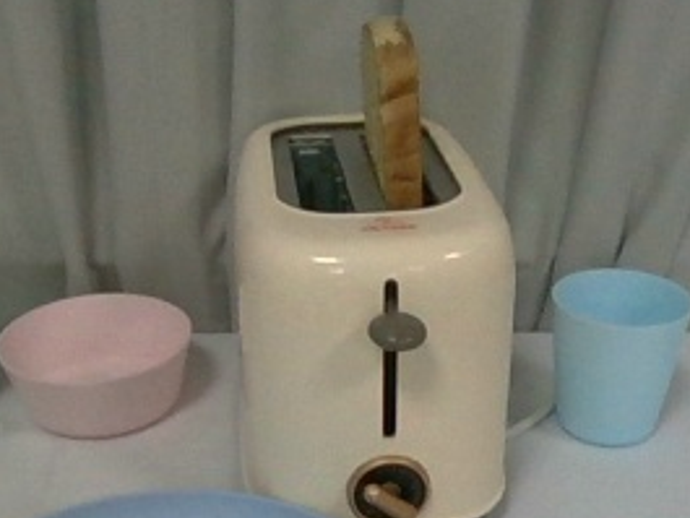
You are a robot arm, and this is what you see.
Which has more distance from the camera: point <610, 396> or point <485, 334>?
Point <610, 396> is further.
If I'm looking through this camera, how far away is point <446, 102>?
Roughly 24.6 inches.
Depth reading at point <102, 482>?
I'd say 21.9 inches.
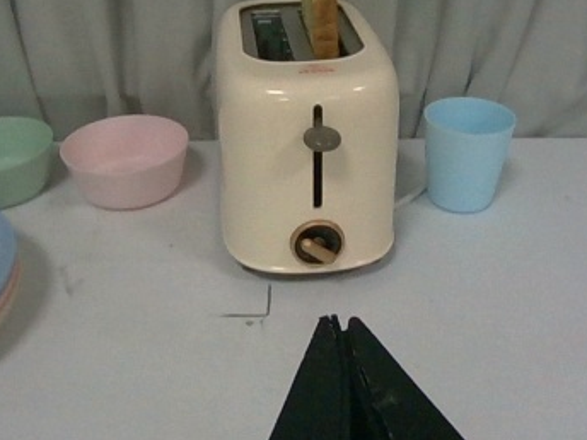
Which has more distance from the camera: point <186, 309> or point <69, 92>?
Point <69, 92> is further.
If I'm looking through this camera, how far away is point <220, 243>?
Roughly 22.1 inches.
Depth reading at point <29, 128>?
I'd say 25.9 inches.
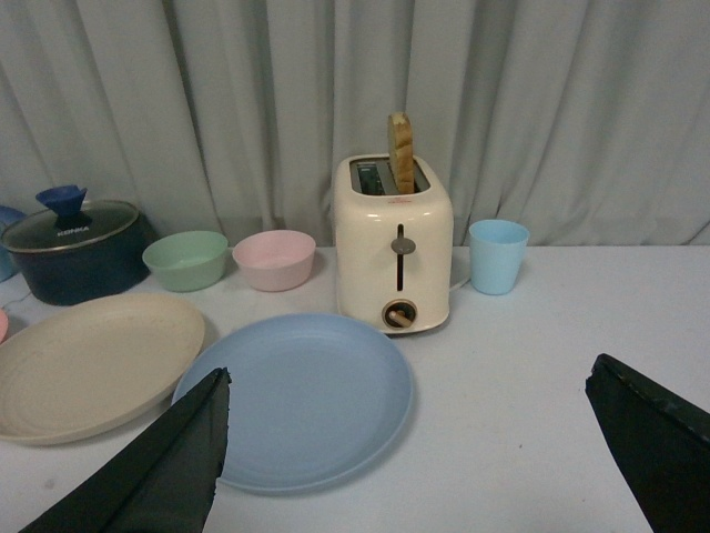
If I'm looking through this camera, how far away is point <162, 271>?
Roughly 23.3 inches.
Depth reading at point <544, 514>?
I'd say 13.2 inches.
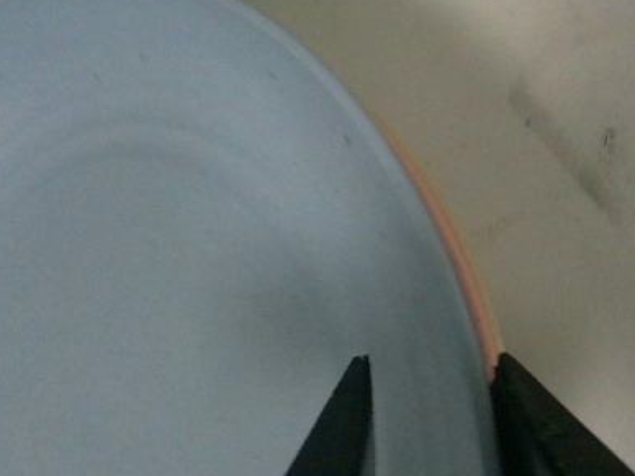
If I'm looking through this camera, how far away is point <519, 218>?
Roughly 6.0 inches.
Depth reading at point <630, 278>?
I'd say 5.5 inches.
